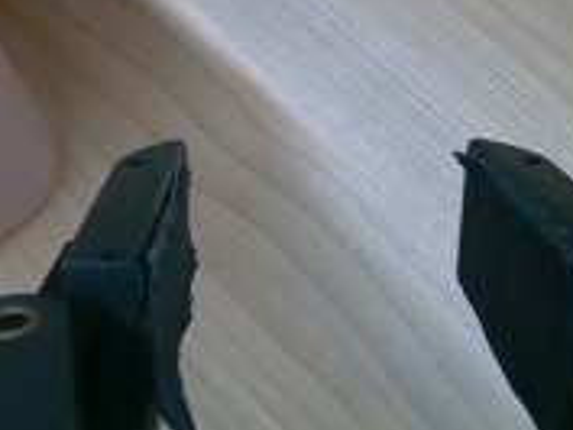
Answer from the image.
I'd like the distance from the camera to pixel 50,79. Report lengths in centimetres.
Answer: 22.2
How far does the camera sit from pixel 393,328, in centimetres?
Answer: 19.7
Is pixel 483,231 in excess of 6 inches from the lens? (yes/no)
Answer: No
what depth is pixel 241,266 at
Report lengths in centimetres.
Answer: 20.2
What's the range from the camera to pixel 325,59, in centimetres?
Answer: 22.5
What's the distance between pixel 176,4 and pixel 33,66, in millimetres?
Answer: 51
